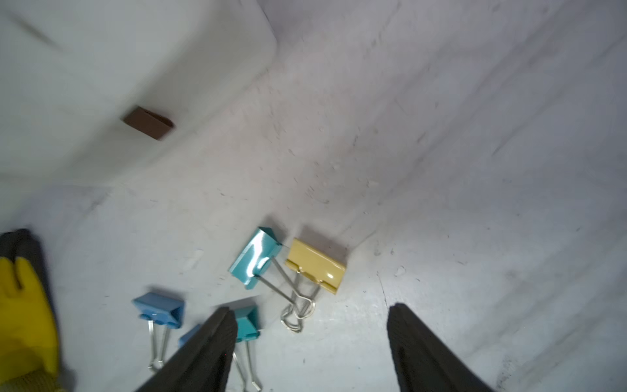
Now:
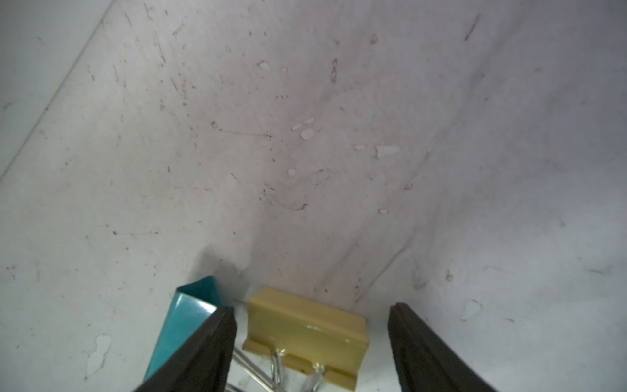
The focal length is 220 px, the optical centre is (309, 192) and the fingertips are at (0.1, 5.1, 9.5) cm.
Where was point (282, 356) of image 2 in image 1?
[302, 272]
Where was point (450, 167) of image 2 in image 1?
[401, 198]
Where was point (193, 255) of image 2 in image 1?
[263, 215]
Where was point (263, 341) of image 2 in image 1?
[294, 262]
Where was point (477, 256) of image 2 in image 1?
[406, 244]
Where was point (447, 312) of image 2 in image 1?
[389, 270]
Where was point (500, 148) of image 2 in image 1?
[425, 194]
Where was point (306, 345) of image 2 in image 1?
[314, 268]
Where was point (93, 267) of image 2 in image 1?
[204, 210]
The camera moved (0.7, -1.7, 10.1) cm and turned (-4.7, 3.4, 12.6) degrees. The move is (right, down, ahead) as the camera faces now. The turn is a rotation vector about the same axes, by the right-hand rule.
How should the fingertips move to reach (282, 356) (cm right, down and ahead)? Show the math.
Match in image 1: (302, 272)
Lens distortion: small
With the camera's turn undone = (302, 272) rotated by (4.7, -3.4, -12.6) degrees = (305, 253)
Disparity in y = 253 - 356 = -103 px
Pixels from centre = 253 - 192 = 61 px
Depth = (focal length × move down - pixels from centre × move ahead) / disparity = (220 × (-1.7) - 61 × 10.1) / (-103) = (-374 - 616.1) / (-103) = -990.1 / (-103) = 9.6 cm
Right of the camera ≈ -1.2 cm
Down from the camera ≈ 6.7 cm
Offset = (right, down, depth) - fingertips = (-1.2, 6.7, 9.6) - (0.1, 5.1, 9.5) = (-1.3, 1.6, 0.1) cm
Between the fingers? maybe
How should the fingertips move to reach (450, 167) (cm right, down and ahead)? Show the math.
Match in image 1: (401, 198)
Lens distortion: small
With the camera's turn undone = (401, 198) rotated by (4.7, -3.4, -12.6) degrees = (384, 162)
Disparity in x = 384 - 450 = -66 px
Pixels from centre = 384 - 309 = 75 px
Depth = (focal length × move right - pixels from centre × move ahead) / disparity = (220 × 0.7 - 75 × 10.1) / (-66) = (154 - 757.5) / (-66) = -603.5 / (-66) = 9.1 cm
Right of the camera = (x - centre x) × depth / focal length = (450 - 309) × 9.1 / 220 = 5.8 cm
Down from the camera = (y - centre y) × depth / focal length = (167 - 192) × 9.1 / 220 = -1.0 cm
Offset = (right, down, depth) - fingertips = (5.8, -1.0, 9.1) - (0.1, 5.1, 9.5) = (5.7, -6.1, -0.4) cm
Between the fingers? no
